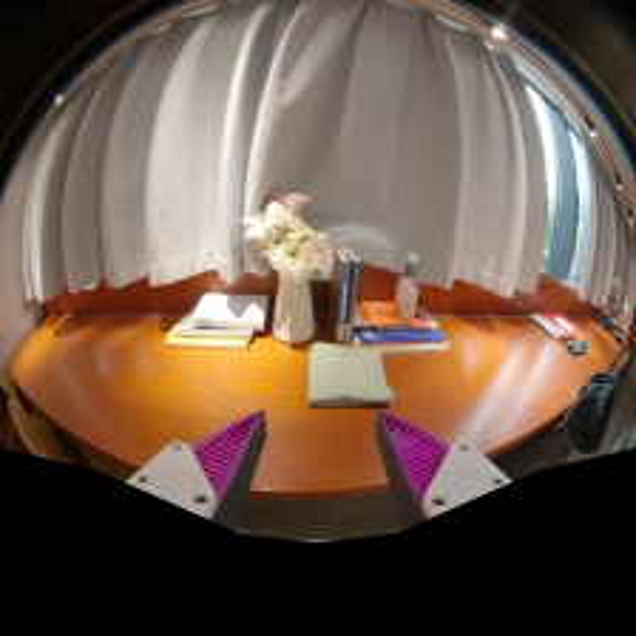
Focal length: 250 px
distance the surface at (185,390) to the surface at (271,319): 0.370 m
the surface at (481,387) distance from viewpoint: 0.534 m
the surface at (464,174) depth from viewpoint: 0.523 m
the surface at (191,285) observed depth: 0.788 m
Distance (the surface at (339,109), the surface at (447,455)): 0.809 m
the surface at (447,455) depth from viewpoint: 0.088 m
